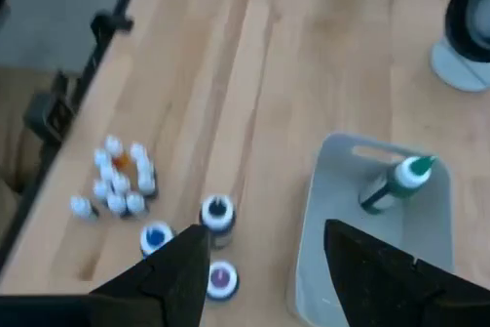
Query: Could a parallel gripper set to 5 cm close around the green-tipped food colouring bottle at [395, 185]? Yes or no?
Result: yes
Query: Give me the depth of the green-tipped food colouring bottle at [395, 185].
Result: 31.4 cm
